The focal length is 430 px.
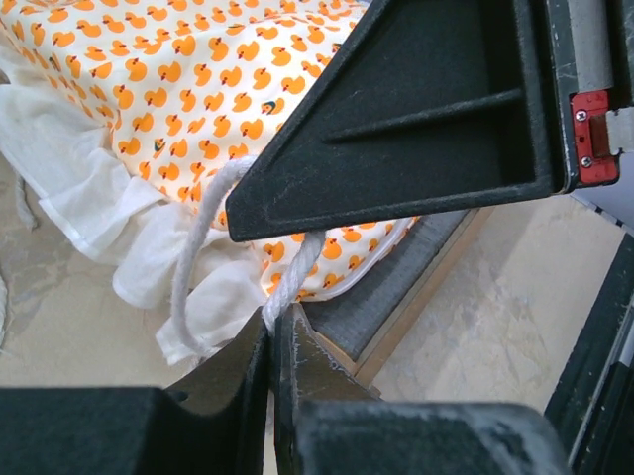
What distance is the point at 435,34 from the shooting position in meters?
0.107

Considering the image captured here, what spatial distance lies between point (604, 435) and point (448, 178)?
0.393 m

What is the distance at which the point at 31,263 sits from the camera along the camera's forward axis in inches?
14.36

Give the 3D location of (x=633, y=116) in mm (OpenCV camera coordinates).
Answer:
(65, -25, 89)

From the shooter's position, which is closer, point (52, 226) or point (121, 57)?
point (121, 57)

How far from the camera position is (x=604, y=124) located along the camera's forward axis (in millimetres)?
91

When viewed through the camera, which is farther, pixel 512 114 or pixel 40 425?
pixel 512 114

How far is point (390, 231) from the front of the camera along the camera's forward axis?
0.315 m

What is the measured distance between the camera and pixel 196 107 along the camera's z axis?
31.8cm

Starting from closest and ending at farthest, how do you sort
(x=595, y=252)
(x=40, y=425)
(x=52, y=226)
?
1. (x=40, y=425)
2. (x=52, y=226)
3. (x=595, y=252)

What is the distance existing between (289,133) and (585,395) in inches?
17.11

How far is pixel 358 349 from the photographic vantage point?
29.1 cm

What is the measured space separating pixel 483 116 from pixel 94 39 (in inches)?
12.64

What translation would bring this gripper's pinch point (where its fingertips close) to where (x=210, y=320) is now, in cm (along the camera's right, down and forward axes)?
(-5.6, 2.8, 12.4)

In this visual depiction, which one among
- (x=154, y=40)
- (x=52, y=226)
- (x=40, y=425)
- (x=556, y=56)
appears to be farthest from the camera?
(x=52, y=226)

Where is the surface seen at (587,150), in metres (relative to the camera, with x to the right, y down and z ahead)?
(0.060, -0.019, 0.096)

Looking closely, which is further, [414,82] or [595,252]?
[595,252]

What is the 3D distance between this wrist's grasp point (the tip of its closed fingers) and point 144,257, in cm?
16.2

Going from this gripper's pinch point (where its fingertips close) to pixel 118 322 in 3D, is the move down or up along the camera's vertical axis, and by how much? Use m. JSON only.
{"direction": "down", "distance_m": 0.046}

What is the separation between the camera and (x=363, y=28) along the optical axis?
4.10 inches

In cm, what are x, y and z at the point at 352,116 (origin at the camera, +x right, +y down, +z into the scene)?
(0.9, -3.1, 11.0)

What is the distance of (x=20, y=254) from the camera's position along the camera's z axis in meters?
0.368

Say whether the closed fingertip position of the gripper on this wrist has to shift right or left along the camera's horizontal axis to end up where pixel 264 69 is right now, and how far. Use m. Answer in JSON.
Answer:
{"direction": "left", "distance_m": 0.025}

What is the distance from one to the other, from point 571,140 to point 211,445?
0.095m

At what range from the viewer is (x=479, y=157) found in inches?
4.26

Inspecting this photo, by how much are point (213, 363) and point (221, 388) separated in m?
0.016

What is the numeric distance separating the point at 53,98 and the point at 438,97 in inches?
13.15
